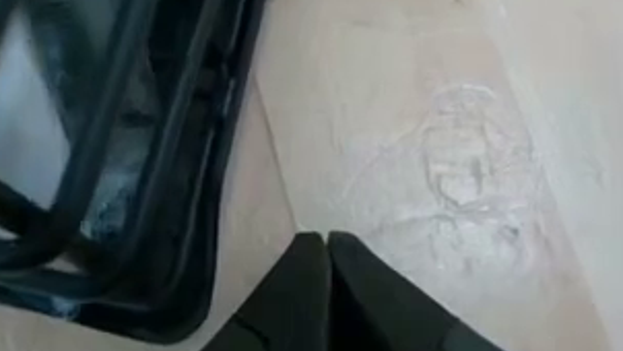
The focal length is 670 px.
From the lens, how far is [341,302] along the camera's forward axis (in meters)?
0.086

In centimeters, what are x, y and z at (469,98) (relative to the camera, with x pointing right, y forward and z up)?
(2.8, 12.2, 1.4)

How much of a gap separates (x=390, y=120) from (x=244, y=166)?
0.027 m

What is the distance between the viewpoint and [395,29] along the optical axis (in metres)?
0.126

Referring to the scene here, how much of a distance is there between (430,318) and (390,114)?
52mm

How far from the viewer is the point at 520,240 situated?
117 mm

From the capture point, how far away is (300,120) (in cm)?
12.1

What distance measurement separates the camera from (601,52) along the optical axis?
0.125m

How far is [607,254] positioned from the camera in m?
0.118

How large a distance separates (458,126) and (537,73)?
1.8cm

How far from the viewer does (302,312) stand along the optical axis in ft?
0.255

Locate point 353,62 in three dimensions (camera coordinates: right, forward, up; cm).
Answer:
(0.8, 12.4, 2.1)

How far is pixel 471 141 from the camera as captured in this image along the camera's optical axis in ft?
0.394

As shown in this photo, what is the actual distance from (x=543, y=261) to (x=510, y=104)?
0.092 ft

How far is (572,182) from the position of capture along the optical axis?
4.71 inches

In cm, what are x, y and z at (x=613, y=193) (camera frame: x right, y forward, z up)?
(5.2, 12.0, -0.3)

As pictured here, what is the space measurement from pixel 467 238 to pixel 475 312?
12mm
